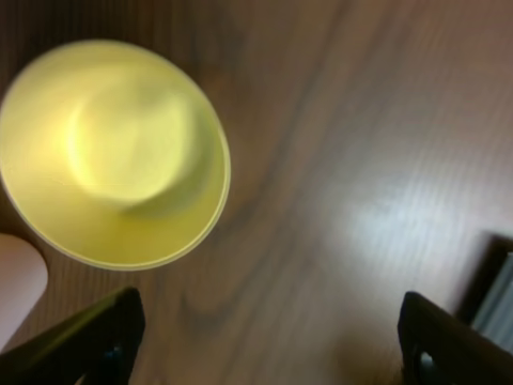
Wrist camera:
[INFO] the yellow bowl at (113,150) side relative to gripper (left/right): Left
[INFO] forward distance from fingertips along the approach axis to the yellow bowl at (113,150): 135 millimetres
